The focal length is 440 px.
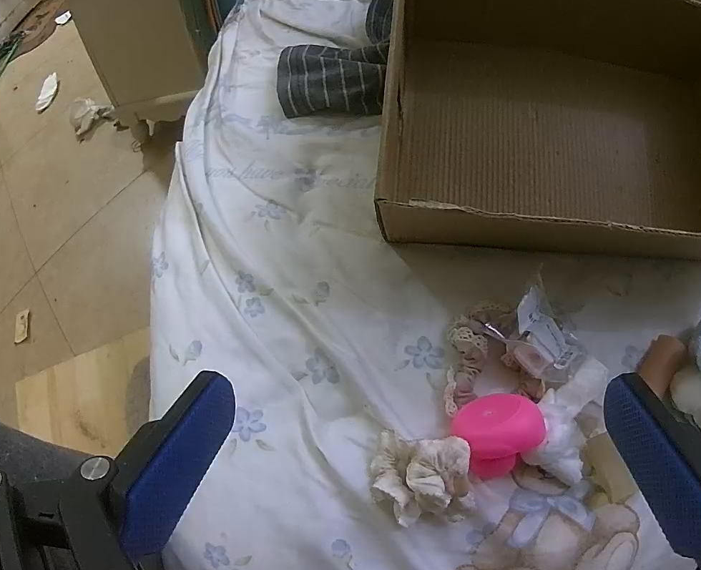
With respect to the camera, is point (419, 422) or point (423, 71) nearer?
point (419, 422)

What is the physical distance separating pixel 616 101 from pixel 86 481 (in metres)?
0.40

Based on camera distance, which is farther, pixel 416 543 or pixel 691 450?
pixel 416 543

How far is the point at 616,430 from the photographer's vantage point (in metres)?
0.09

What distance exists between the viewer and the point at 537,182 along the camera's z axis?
0.973 ft

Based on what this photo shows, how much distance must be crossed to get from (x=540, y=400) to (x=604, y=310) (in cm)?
9.2

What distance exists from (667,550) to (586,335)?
6.25 inches

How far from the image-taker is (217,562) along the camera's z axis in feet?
0.69

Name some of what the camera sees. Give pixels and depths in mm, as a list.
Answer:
- beige scrunchie (421, 474): 199 mm
- tagged packet (518, 342): 232 mm
- white scrunchie (561, 438): 207 mm
- nightstand (131, 23): 699 mm
- empty cardboard box (568, 109): 301 mm
- cluttered floor (46, 202): 1013 mm

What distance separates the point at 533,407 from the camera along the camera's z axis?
20.6 centimetres

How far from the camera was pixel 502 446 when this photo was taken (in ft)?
0.66

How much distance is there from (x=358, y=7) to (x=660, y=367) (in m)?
0.50

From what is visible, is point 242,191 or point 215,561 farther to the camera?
point 242,191

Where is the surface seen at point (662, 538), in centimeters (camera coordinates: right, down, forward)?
(17.9, 16.3, 18.5)

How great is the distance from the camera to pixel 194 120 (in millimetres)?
386

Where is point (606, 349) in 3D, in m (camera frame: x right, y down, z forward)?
(0.165, 0.046, 0.251)

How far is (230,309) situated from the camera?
28.2cm

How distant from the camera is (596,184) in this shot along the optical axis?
0.29 meters
